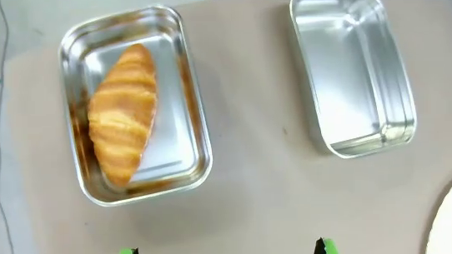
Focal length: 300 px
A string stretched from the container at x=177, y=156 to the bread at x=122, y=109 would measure 8 centimetres.
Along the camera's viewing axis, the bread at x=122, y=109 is 27 centimetres out.
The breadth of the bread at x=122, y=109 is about 7 centimetres.
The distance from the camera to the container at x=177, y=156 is 33 centimetres.
